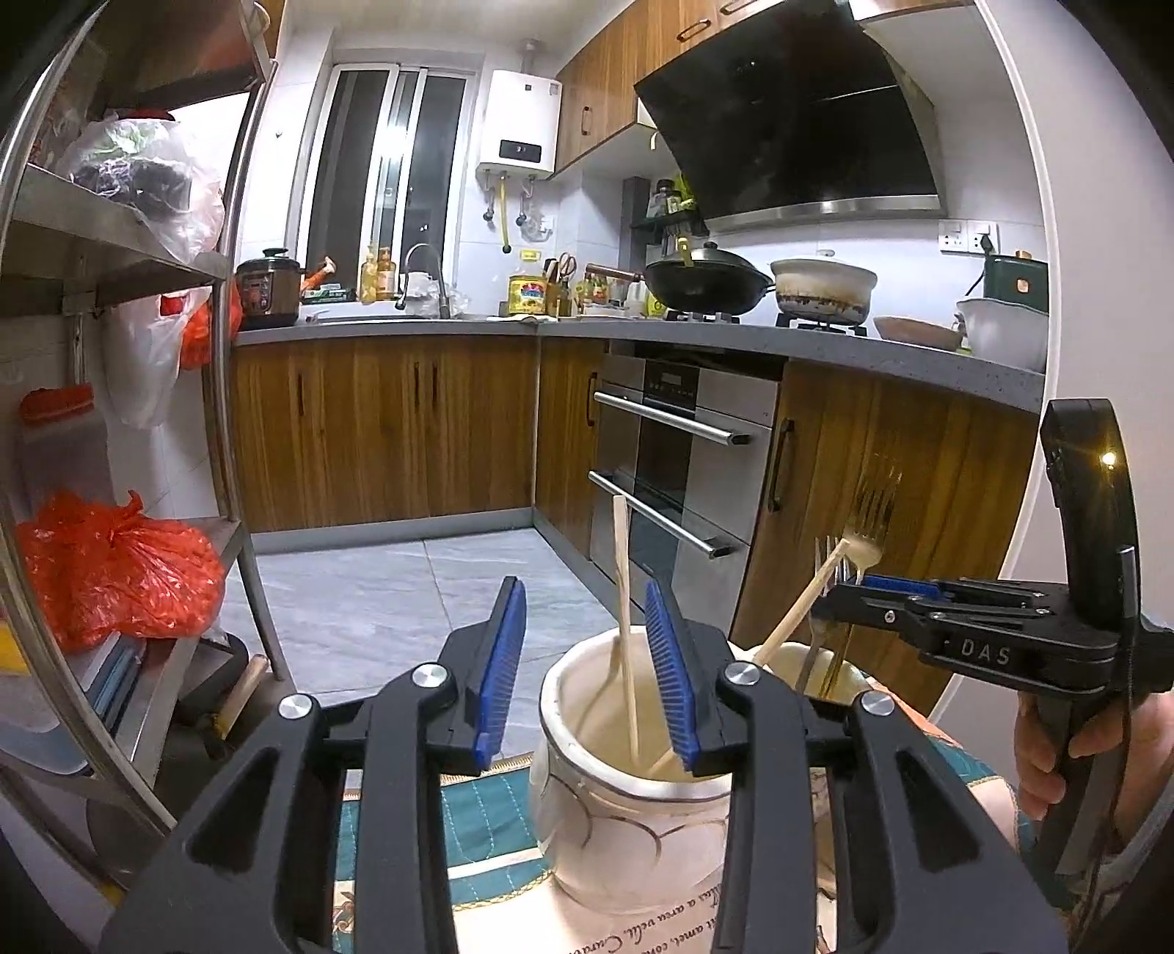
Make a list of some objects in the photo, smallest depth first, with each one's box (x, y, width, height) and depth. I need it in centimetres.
- white cooking pot: [771, 258, 107, 67]; 74.9 cm
- stainless steel oven: [588, 354, 190, 278]; 88.5 cm
- black wok: [644, 242, 130, 74]; 103.7 cm
- rice cooker: [236, 248, 66, 82]; 115.5 cm
- white water heater: [478, 70, 84, 108]; 155.4 cm
- white plastic bag: [406, 279, 64, 39]; 174.1 cm

